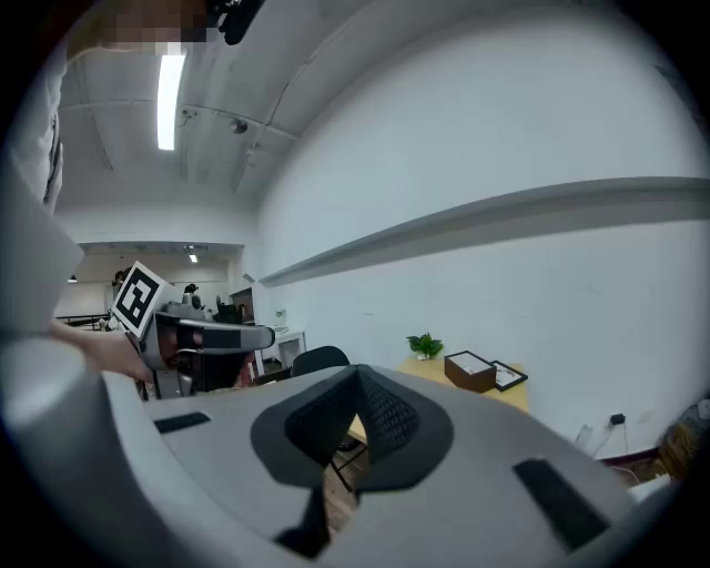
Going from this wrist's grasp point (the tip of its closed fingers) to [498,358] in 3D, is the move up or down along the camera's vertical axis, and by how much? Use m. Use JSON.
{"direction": "down", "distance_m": 0.317}

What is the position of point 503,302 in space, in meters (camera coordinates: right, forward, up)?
(0.678, 0.654, -0.084)

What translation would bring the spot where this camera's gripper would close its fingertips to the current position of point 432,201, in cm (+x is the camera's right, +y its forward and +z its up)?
(35.0, 61.0, 44.8)

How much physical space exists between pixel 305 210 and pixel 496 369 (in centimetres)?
177.5

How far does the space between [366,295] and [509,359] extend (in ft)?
3.149

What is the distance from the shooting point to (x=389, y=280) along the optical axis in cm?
108.9

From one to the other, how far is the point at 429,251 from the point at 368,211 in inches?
17.10

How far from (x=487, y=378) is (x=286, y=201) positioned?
2314mm

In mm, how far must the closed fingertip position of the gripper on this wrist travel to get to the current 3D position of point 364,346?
1238

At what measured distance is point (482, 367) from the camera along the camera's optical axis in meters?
0.563

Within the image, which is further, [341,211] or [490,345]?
[341,211]

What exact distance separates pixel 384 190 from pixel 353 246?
0.465 metres

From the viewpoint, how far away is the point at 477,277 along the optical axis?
73.4cm

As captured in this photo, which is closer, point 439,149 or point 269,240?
point 439,149

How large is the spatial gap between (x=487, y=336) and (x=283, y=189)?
2503 millimetres

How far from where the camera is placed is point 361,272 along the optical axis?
1258 mm

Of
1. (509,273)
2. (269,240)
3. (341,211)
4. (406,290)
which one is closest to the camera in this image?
(509,273)

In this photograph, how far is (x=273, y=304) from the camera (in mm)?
2578

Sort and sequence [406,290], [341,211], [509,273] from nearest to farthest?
[509,273], [406,290], [341,211]

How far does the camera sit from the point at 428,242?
90.0 cm

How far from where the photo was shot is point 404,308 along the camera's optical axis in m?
1.025

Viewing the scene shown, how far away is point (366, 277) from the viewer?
1223 mm

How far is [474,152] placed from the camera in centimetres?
55.7

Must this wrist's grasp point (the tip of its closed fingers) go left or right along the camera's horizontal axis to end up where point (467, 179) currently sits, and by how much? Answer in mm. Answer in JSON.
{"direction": "right", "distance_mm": 482}

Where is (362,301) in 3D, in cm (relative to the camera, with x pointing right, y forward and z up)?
(1.8, 126.1, -12.6)

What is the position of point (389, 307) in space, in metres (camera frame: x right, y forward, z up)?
(0.200, 1.098, -0.155)

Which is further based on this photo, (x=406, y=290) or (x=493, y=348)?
(x=406, y=290)
